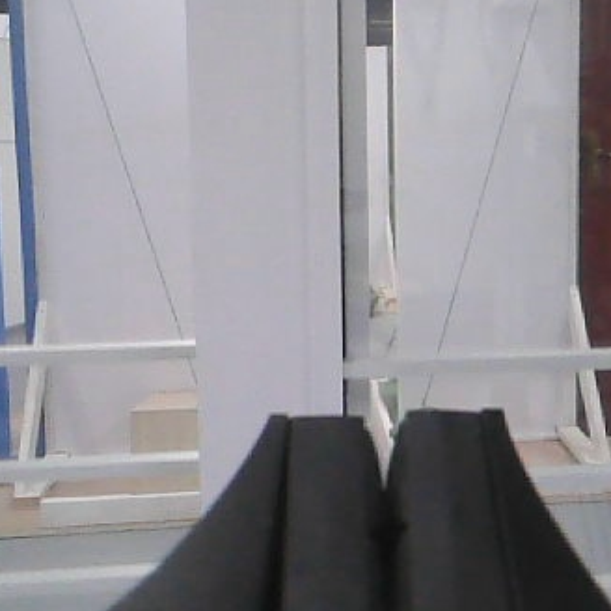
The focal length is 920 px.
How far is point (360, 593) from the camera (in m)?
0.083
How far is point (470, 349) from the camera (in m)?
0.535
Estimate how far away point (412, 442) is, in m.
0.103
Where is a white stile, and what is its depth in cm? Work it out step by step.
Position in the image: (259, 151)
Opposite edges: (192, 171), (339, 167)
Apparent size = √((339 − 192)² + (171 − 167)²) = 147 px
Real size ≈ 7.8 cm
Distance = focal length × real size / apparent size = 920 × 7.8 / 147 = 48.8 cm
